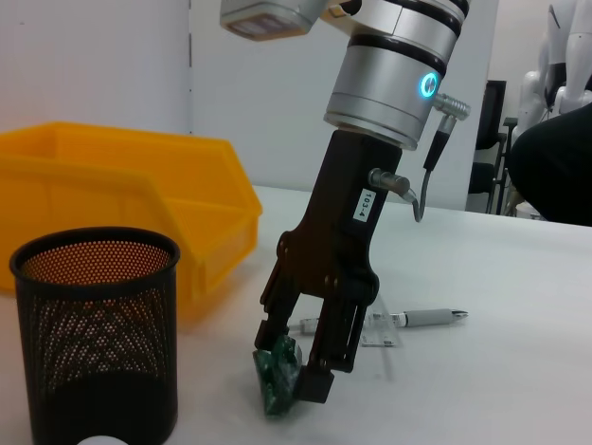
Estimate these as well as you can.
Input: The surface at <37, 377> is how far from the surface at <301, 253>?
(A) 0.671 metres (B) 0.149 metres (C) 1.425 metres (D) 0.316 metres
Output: B
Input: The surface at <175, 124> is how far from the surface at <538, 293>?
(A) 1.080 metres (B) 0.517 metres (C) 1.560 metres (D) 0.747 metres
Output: B
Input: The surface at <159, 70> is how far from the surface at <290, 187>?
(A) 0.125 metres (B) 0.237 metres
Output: B
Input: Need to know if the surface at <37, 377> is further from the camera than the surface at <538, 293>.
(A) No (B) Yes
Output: A
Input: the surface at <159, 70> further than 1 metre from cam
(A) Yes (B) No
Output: B
